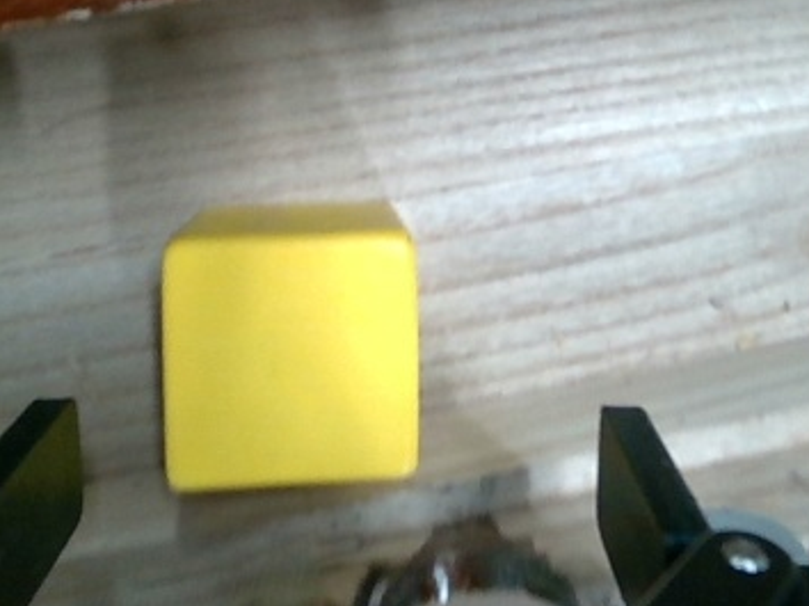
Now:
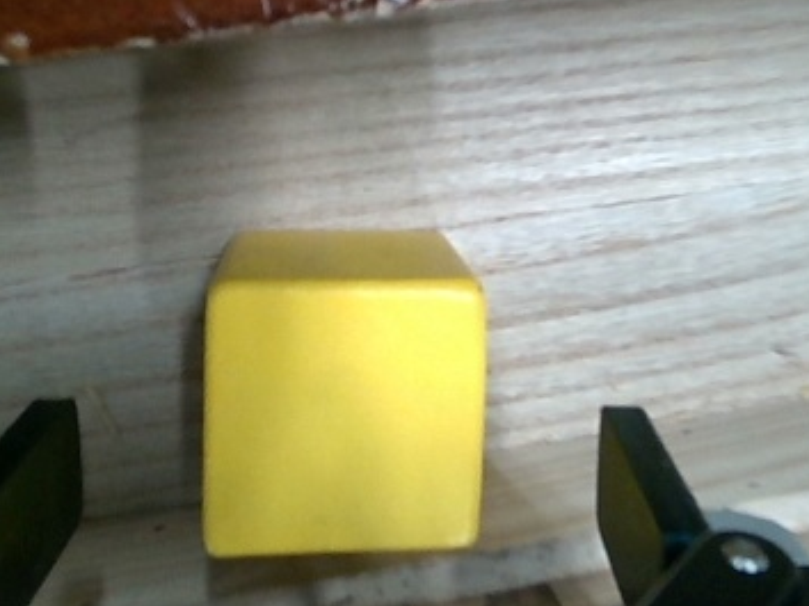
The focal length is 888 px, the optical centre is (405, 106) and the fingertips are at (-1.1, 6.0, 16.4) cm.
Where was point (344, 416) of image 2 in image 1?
[289, 359]
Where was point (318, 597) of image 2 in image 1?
[278, 531]
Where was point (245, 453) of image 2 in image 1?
[201, 395]
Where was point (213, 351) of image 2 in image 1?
[169, 302]
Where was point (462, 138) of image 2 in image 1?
[406, 115]
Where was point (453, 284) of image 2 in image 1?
[385, 236]
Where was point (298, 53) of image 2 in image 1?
[251, 42]
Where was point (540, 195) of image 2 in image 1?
[481, 165]
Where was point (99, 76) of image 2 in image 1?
[72, 70]
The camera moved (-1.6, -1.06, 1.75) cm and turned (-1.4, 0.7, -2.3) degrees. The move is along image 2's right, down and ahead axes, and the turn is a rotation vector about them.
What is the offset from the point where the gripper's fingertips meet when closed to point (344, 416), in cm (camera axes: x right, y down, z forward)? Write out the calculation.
Match in image 1: (289, 359)
Lens distortion: small
Corrected for the turn = (289, 359) rotated by (1.4, -0.7, 2.3) degrees = (269, 331)
Disparity in y = 331 - 416 = -85 px
Pixels from centre = 331 - 106 = 225 px
Depth = (focal length * move down - pixels from centre * move ahead) / disparity = (888 * (-1.06) - 225 * 1.75) / (-85) = (-941.28 - 393.75) / (-85) = -1335.03 / (-85) = 15.7 cm
Right of the camera = (x - centre x) * depth / focal length = (344 - 405) * 15.7 / 888 = -1.1 cm
Down from the camera = (y - centre y) * depth / focal length = (416 - 106) * 15.7 / 888 = 5.5 cm
From the fingertips = (right, down, depth) - fingertips = (-1.1, 5.5, 15.7) - (-1.1, 6.0, 16.4) = (0.0, -0.5, -0.7) cm
If I closed now, would that point be between the fingertips? yes
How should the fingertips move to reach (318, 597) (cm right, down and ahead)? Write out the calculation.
Match in image 1: (278, 531)
Lens distortion: small
Corrected for the turn = (278, 531) rotated by (1.4, -0.7, 2.3) degrees = (252, 500)
Disparity in y = 500 - 597 = -97 px
Pixels from centre = 500 - 106 = 394 px
Depth = (focal length * move down - pixels from centre * move ahead) / disparity = (888 * (-1.06) - 394 * 1.75) / (-97) = (-941.28 - 689.5) / (-97) = -1630.78 / (-97) = 16.8 cm
Right of the camera = (x - centre x) * depth / focal length = (318 - 405) * 16.8 / 888 = -1.6 cm
Down from the camera = (y - centre y) * depth / focal length = (597 - 106) * 16.8 / 888 = 9.3 cm
From the fingertips = (right, down, depth) - fingertips = (-1.6, 9.3, 16.8) - (-1.1, 6.0, 16.4) = (-0.5, 3.3, 0.4) cm
If I closed now, would that point be between the fingertips? no
